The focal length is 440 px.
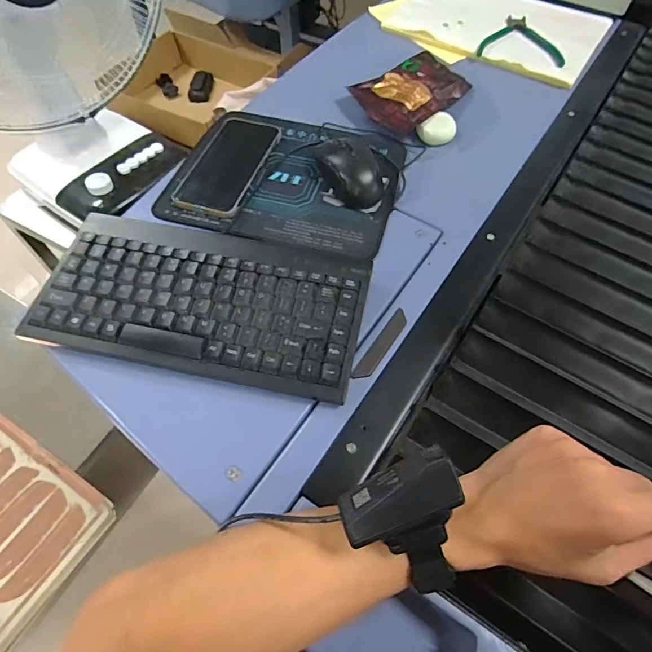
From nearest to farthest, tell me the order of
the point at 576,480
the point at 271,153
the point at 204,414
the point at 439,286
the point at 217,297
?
the point at 576,480 < the point at 204,414 < the point at 217,297 < the point at 439,286 < the point at 271,153

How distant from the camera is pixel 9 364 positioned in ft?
2.261

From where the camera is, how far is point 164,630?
236 mm

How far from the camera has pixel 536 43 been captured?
0.662 m

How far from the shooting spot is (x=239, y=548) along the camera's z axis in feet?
0.878

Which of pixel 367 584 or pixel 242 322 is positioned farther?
pixel 242 322

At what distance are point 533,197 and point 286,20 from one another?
138.6 cm

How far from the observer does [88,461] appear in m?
0.615

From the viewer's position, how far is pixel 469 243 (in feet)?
1.535

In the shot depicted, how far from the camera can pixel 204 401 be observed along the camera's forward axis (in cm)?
36.0

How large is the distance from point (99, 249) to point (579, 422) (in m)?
0.469

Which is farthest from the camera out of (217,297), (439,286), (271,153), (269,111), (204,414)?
(269,111)

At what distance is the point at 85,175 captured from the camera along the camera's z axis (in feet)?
2.728

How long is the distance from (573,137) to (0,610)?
36.44 inches

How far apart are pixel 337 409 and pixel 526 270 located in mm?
253

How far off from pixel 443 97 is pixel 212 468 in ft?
1.846

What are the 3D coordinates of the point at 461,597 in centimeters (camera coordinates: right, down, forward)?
(9.8, 19.7, 31.7)

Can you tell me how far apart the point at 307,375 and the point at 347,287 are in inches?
3.64

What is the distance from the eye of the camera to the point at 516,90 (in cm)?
62.1

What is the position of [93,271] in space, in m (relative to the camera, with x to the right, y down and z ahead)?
(-0.219, -0.051, 0.413)

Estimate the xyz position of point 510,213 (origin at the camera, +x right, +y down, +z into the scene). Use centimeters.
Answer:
(20.9, -12.7, 49.5)

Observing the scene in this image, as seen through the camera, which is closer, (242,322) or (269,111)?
(242,322)

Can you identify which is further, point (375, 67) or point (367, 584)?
point (375, 67)
